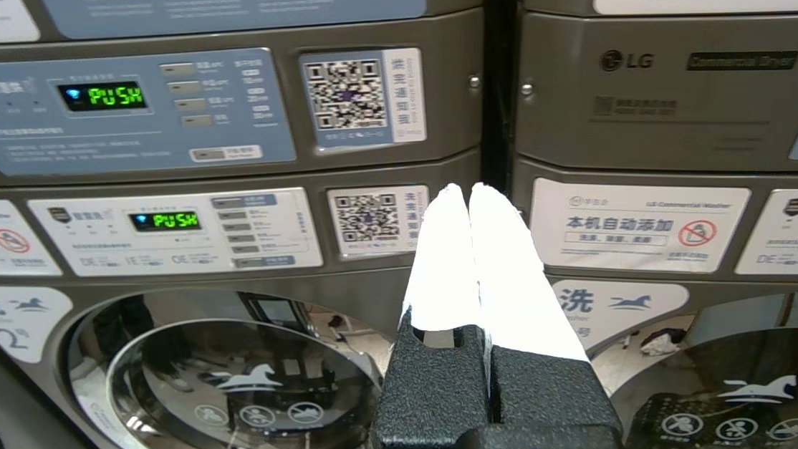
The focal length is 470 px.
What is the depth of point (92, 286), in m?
0.547
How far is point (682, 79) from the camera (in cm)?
37.2
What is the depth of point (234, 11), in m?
0.359
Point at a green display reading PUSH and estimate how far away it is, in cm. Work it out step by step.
Position in the image: (114, 95)
Endpoints: (62, 99), (142, 94)
Apparent size = sqrt((142 - 62)^2 + (99 - 94)^2) = 80 px
Physical size ≈ 6.9 cm
Distance = focal length * physical size / apparent size = 470 * 6.9 / 80 = 40.5 cm
